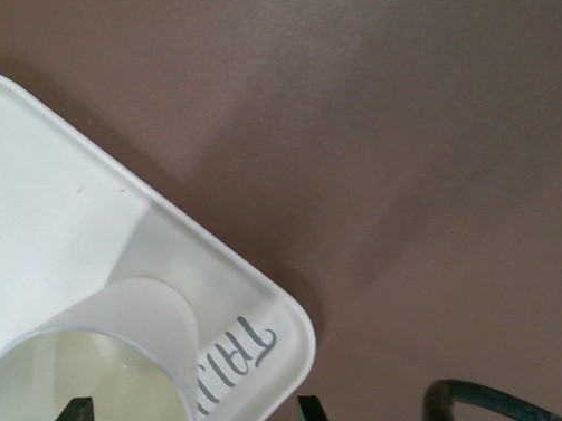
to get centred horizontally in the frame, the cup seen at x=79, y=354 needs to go right.
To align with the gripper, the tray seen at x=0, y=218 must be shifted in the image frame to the right.
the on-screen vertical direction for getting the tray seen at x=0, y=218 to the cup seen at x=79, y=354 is down
